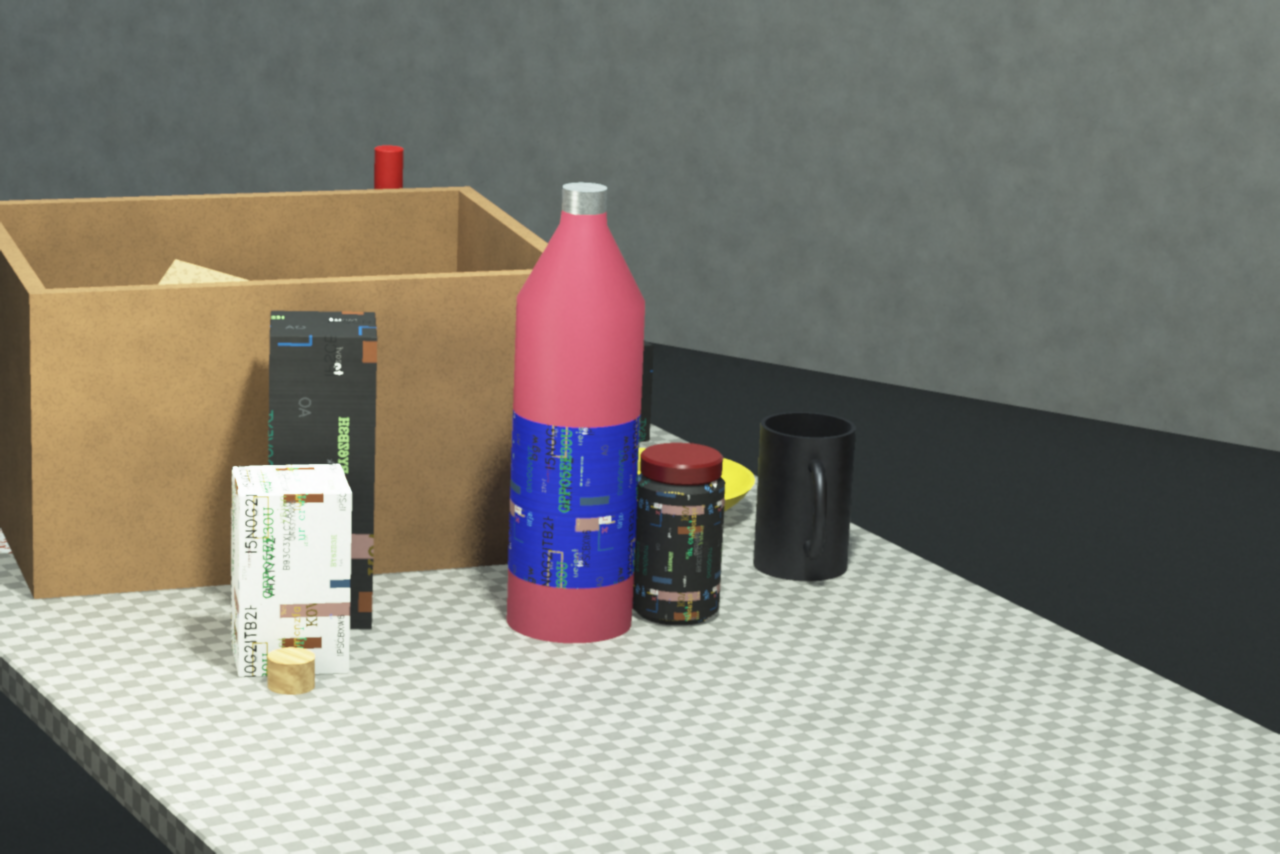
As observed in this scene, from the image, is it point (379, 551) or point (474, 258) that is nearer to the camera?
point (379, 551)

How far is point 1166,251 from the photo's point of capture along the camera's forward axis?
17.099 ft

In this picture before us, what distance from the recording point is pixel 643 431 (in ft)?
8.559

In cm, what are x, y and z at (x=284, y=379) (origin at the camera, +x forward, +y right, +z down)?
(208.7, -23.9, -3.2)

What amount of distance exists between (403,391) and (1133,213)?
318.3 centimetres

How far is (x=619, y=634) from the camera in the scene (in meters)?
2.151

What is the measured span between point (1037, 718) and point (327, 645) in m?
0.470

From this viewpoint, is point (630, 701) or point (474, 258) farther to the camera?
point (474, 258)

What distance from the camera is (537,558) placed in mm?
2123

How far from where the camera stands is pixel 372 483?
6.934 ft

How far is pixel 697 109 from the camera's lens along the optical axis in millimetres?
5570

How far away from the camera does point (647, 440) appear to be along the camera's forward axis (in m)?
2.613

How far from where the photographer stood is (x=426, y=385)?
7.304 feet

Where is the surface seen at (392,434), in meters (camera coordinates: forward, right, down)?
(2.228, -0.178, 0.005)

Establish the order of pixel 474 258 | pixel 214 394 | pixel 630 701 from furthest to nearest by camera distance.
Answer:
pixel 474 258 → pixel 214 394 → pixel 630 701

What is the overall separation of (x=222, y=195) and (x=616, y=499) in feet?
1.667

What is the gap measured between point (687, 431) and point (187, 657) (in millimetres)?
3117

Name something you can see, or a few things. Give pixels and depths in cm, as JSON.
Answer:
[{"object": "box", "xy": [290, 565], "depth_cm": 203.0}, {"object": "jar", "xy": [679, 534], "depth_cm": 215.2}]
